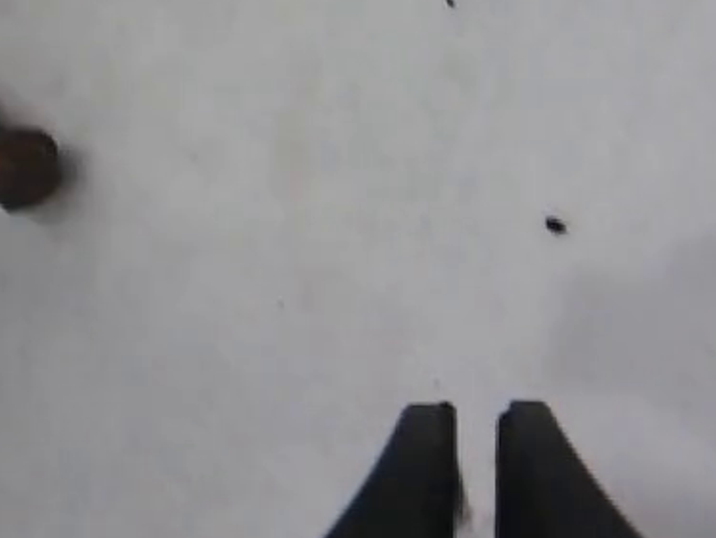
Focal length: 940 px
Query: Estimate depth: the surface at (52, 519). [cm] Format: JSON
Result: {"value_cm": 21.8}
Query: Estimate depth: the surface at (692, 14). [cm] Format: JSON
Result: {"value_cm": 17.3}
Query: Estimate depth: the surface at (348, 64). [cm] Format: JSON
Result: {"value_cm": 19.5}
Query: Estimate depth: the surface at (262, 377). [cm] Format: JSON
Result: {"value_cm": 20.3}
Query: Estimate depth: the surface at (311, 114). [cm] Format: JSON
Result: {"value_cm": 19.8}
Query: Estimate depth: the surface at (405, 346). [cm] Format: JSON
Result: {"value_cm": 19.3}
